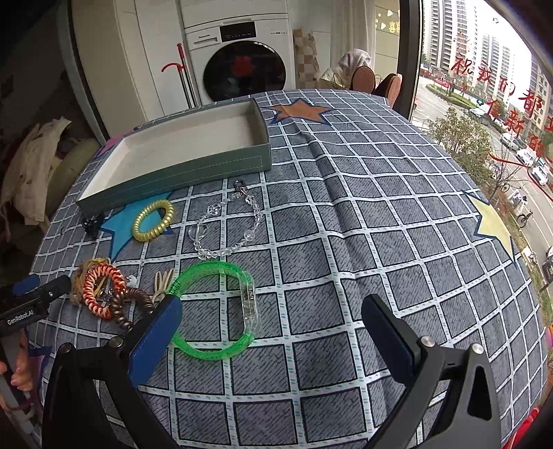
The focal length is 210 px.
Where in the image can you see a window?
[484, 103]

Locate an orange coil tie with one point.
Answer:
(103, 288)

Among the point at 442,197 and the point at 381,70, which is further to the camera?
the point at 381,70

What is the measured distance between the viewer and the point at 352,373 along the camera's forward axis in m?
0.109

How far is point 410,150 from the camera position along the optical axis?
0.259 meters

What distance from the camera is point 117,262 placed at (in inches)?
7.13

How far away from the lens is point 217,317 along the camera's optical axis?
143 millimetres

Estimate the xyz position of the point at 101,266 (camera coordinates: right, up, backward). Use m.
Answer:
(-0.169, -0.030, -0.161)

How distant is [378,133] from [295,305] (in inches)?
11.93

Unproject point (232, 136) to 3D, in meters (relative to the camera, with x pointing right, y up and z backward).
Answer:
(-0.059, 0.155, -0.304)

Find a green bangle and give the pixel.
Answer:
(216, 307)

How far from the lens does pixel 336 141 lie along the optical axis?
27.7cm

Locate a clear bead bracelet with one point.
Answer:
[226,226]

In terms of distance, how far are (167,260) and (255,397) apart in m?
0.137

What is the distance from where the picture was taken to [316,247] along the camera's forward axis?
6.72 inches

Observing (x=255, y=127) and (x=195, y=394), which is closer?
(x=195, y=394)

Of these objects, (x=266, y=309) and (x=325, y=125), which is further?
(x=325, y=125)

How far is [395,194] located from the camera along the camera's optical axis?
0.203 metres

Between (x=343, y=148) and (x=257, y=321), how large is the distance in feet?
0.799

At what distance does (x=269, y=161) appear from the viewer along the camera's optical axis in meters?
0.231

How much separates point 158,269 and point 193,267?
0.041 metres

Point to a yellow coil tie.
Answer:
[153,220]
